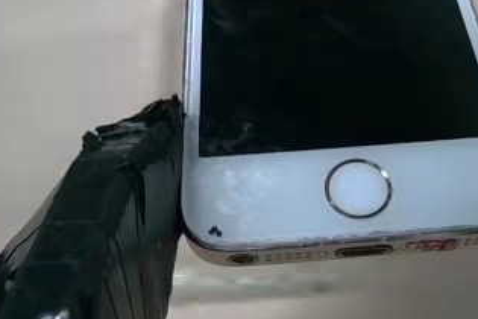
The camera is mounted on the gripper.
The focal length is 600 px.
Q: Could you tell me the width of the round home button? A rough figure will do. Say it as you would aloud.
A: one centimetre
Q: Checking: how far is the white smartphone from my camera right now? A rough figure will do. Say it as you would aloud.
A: ten centimetres
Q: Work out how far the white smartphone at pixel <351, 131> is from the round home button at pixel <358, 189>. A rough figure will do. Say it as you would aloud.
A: one centimetre
